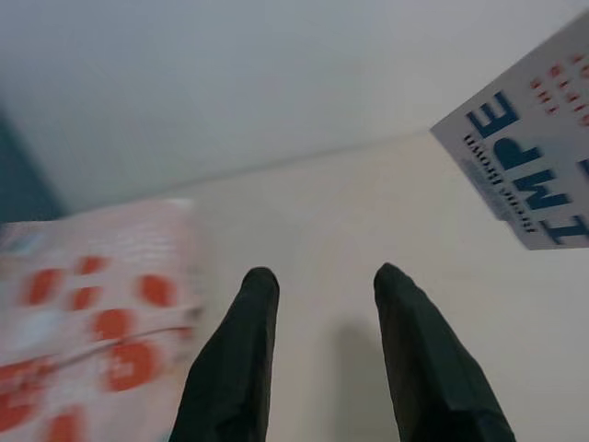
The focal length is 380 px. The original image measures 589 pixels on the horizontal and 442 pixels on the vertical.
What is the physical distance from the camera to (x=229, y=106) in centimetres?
93.4

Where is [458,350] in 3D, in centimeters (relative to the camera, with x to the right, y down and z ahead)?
(3.2, 2.6, 7.5)

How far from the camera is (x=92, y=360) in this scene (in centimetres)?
42.8

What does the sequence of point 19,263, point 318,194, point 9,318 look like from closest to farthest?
point 9,318
point 19,263
point 318,194

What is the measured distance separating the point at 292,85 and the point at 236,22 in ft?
0.627

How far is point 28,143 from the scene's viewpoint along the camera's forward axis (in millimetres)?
880

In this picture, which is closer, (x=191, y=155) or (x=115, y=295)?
(x=115, y=295)

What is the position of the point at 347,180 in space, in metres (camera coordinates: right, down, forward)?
(0.117, -0.096, 0.897)

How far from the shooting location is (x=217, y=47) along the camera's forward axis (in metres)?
0.866

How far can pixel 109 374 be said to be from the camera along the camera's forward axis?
0.422 meters

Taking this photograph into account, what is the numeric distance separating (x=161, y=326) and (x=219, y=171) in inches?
22.71

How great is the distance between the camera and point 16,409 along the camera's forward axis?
1.246ft

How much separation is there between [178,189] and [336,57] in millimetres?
523

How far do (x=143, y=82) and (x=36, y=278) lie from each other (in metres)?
0.531

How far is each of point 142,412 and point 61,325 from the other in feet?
0.514

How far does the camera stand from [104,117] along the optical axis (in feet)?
2.913

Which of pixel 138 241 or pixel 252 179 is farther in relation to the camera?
pixel 252 179

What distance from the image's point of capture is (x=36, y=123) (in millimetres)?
867

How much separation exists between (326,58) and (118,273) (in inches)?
27.46

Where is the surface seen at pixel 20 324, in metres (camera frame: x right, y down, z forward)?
(-0.344, 0.127, 0.462)

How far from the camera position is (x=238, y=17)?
33.30 inches

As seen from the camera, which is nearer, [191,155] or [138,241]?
[138,241]

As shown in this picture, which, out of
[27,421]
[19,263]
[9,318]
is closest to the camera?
[27,421]
